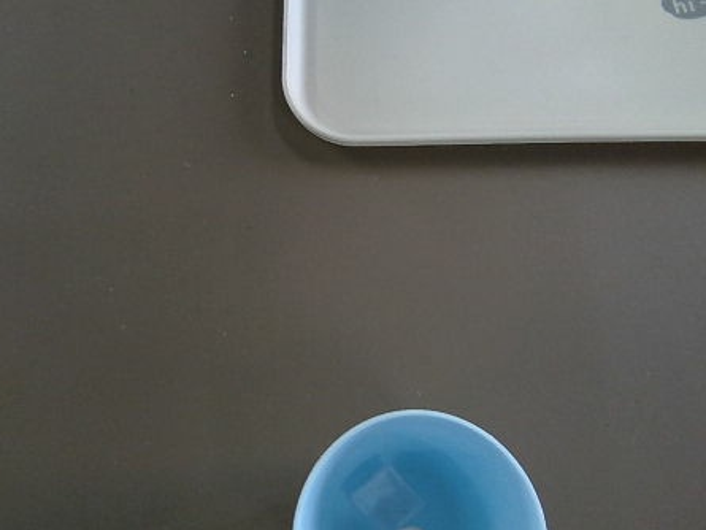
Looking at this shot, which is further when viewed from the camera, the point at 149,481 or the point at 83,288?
the point at 83,288

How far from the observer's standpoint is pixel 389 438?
0.248 meters

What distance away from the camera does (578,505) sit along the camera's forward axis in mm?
303

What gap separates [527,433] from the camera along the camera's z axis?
311mm

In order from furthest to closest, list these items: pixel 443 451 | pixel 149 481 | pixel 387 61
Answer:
pixel 387 61
pixel 149 481
pixel 443 451

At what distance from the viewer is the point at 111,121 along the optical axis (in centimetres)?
35.1

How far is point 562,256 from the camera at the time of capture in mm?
333

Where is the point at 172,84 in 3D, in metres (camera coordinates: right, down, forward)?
(-0.089, -0.089, 0.357)

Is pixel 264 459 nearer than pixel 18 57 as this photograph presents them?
Yes

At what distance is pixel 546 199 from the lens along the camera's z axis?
341 millimetres

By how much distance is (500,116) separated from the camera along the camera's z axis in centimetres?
35.2

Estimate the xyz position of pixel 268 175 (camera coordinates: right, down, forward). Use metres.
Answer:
(-0.040, -0.042, 0.344)

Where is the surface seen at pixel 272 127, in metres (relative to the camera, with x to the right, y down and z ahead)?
(-0.039, -0.066, 0.350)

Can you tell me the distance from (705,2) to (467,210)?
166 mm

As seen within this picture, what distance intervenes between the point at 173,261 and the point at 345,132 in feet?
0.330

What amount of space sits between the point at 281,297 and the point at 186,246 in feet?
0.165

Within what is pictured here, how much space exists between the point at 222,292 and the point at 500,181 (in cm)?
13.8

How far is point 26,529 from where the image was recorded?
299 millimetres

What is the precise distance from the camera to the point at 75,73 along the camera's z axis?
358 mm

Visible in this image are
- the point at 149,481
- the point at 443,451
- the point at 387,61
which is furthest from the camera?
the point at 387,61

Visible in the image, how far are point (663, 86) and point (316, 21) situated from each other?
0.172 m

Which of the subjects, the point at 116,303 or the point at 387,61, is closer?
the point at 116,303

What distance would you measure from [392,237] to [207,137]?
0.102m
